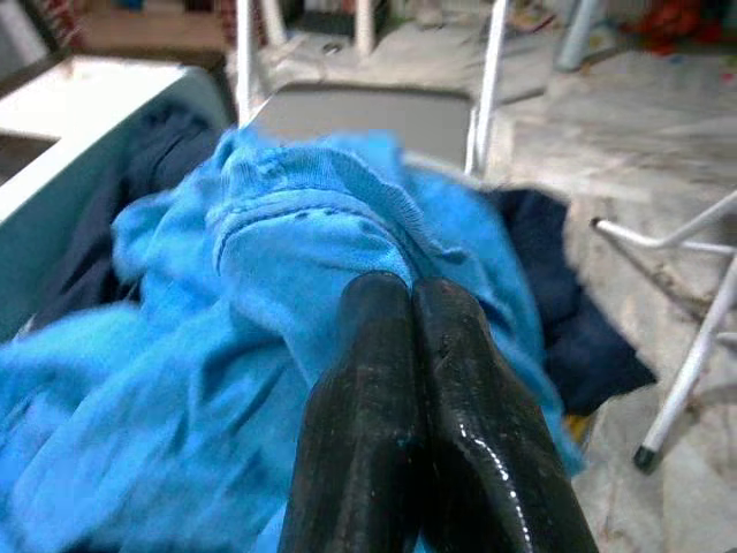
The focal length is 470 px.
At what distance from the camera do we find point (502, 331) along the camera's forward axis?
154mm

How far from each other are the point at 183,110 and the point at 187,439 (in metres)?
0.306

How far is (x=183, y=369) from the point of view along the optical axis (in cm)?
12.8

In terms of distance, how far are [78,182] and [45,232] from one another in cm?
4.1

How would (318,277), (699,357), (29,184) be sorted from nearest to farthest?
(318,277) → (29,184) → (699,357)

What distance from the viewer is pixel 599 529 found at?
754 mm

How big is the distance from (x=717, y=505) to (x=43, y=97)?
1.383m

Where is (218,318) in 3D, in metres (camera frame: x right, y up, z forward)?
(-0.044, -0.012, 0.134)

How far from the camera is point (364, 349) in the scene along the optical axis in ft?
0.224

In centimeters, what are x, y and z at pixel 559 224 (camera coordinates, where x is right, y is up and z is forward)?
(9.1, 2.5, 22.8)

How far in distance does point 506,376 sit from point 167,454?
101mm

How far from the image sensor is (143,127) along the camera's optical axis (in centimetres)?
34.9

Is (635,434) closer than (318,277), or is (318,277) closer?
(318,277)

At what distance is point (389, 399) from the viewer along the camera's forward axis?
0.061 metres

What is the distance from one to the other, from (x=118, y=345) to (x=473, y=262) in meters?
0.119

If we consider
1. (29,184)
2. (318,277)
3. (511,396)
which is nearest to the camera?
(511,396)

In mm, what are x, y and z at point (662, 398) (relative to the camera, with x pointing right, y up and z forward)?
(553, -232, 882)

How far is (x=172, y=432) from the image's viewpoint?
5.00 inches

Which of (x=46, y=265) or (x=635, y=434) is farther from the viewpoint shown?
(x=635, y=434)

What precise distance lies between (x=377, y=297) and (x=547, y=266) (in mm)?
157

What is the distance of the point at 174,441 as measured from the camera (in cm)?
12.6

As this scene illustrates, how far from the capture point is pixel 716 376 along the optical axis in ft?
2.974
